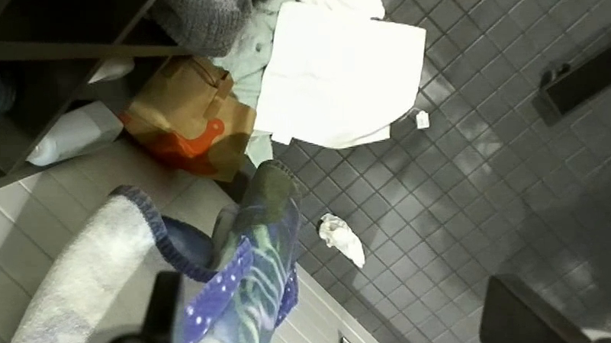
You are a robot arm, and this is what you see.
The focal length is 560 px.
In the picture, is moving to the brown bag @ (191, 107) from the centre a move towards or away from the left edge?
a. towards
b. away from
a

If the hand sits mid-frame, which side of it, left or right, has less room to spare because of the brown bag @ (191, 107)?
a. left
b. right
a

